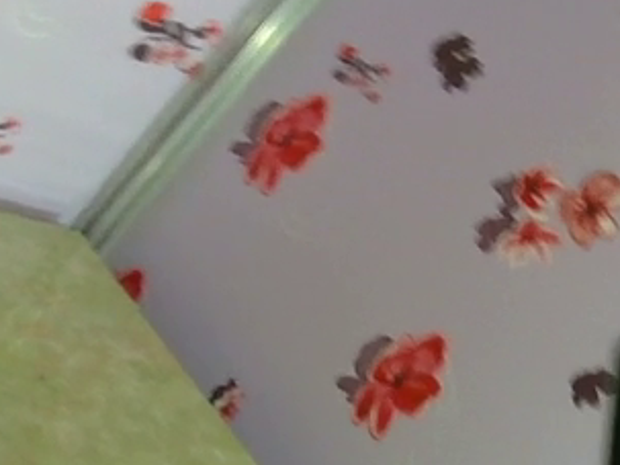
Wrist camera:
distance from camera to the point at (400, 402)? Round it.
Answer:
30 in
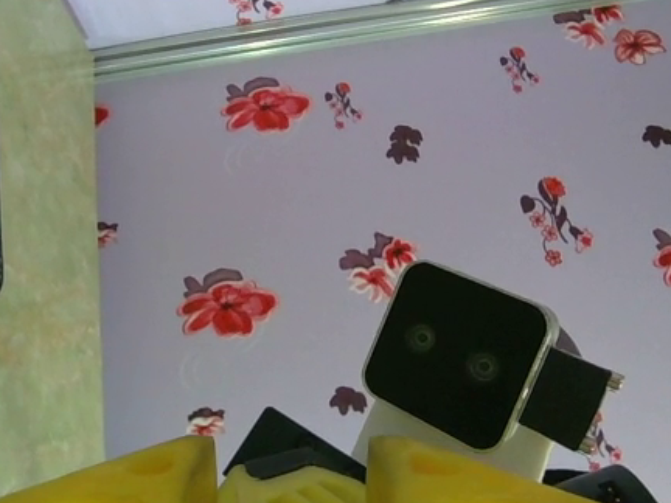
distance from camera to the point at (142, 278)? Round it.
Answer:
29 in
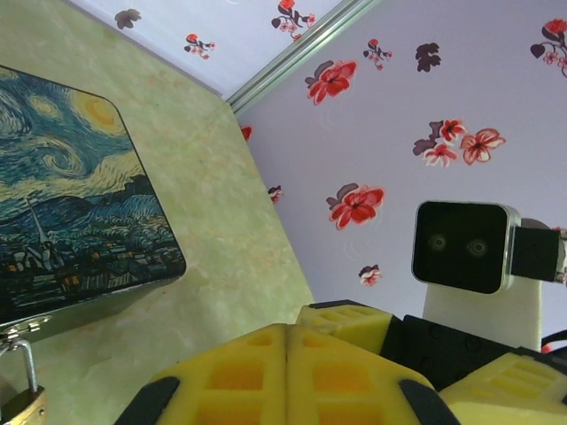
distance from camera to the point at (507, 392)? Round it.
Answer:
4 in
